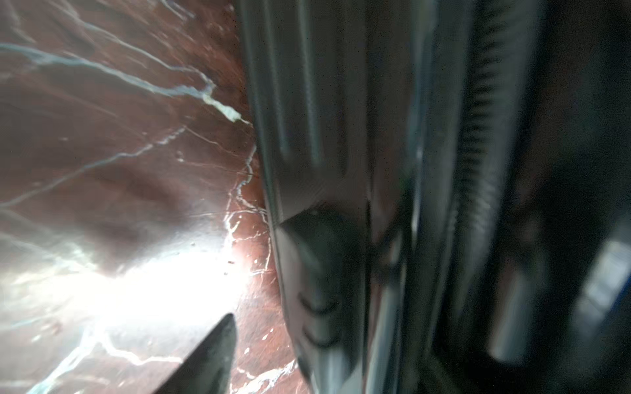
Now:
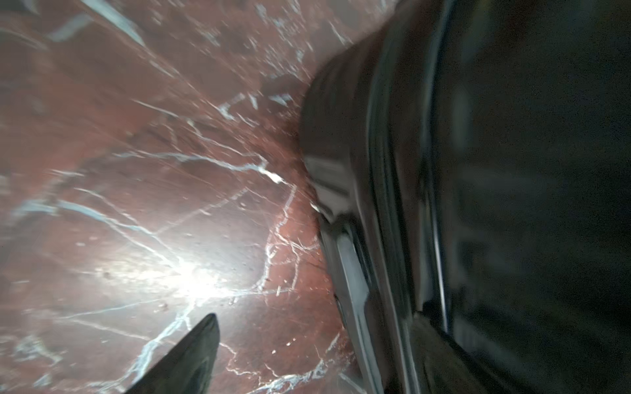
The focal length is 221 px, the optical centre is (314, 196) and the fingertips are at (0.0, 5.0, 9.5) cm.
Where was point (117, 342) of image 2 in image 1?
out of view
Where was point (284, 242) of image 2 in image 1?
[250, 209]
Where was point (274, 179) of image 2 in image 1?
[228, 114]
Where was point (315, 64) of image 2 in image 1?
out of view
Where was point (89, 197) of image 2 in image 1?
out of view
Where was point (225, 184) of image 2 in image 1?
[147, 119]
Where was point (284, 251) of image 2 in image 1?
[251, 221]
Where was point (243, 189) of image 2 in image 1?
[178, 128]
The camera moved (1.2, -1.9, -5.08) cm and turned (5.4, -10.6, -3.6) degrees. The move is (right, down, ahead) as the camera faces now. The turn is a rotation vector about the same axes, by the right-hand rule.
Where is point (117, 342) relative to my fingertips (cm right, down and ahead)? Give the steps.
In image 1: out of view, so can't triangulate
Depth ≈ 15.2 cm
Right of the camera ≈ -13.7 cm
Down from the camera ≈ 9.5 cm
Offset = (right, down, depth) - fingertips = (-13.7, 9.5, 15.2) - (0.0, 5.0, 9.5) = (-13.7, 4.5, 5.7) cm
If I closed now, would that point be between the fingertips? no
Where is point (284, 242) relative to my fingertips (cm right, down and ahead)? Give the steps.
In image 1: (250, 209)
Lens distortion: small, but non-square pixels can throw off triangulation
Depth ≈ 19.8 cm
Right of the camera ≈ -2.8 cm
Down from the camera ≈ 3.9 cm
Offset = (right, down, depth) - fingertips = (-2.8, 3.9, 19.8) - (0.0, 5.0, 9.5) = (-2.8, -1.1, 10.3) cm
If I closed now, would that point be between the fingertips? no
